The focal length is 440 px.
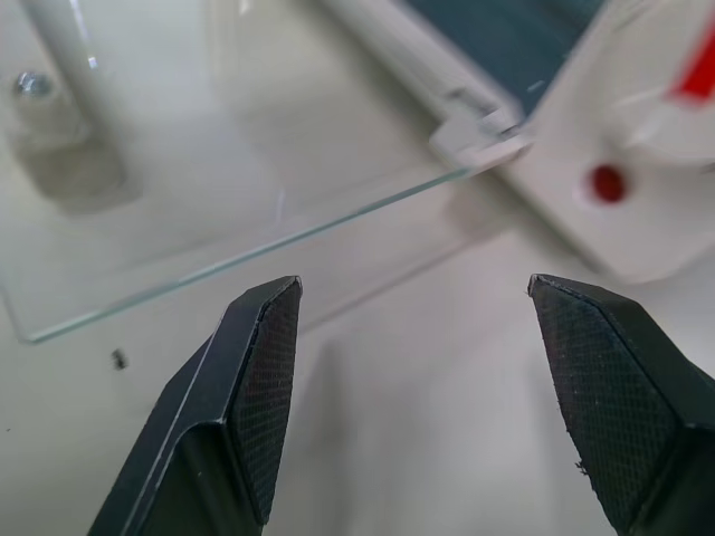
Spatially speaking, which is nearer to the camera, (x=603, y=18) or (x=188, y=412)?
(x=188, y=412)

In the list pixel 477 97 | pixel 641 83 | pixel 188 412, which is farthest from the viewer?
pixel 477 97

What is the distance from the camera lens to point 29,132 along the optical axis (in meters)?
0.149

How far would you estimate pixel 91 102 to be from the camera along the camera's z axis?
164mm

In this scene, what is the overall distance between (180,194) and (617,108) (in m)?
0.133

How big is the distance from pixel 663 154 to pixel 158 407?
124 millimetres

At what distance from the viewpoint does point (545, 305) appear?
3.80 inches

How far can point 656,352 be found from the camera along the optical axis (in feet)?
0.218

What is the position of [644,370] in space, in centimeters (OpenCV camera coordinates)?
(4.3, 1.5, 6.4)

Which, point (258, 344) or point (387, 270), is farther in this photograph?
point (387, 270)

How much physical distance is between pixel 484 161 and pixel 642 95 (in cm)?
4.8

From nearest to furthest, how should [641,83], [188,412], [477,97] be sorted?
[188,412] → [641,83] → [477,97]

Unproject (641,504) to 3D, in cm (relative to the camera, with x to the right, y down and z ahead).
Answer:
(4.2, 3.5, 6.4)

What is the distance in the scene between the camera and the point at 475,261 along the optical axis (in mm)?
160

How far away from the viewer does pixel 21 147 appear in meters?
0.145

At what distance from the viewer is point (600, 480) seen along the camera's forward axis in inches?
2.88

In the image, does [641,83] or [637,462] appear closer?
[637,462]

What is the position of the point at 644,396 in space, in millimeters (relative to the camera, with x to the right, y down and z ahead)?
(42, 19, 63)

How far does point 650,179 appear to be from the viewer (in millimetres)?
115

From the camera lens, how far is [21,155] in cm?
14.3

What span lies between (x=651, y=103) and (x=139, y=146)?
0.520ft

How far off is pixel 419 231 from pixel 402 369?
0.055 m
